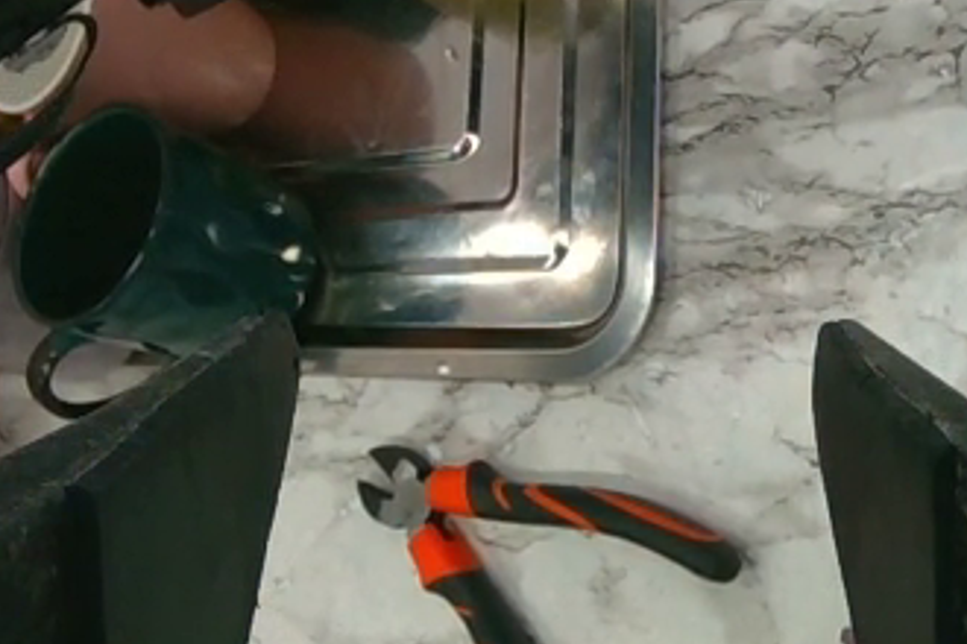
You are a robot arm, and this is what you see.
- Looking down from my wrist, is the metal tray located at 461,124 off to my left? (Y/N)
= Y
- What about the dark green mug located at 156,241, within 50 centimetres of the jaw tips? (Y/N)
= Y
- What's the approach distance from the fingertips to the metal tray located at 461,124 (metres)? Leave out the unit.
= 0.236
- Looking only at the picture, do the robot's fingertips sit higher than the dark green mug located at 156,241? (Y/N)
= N
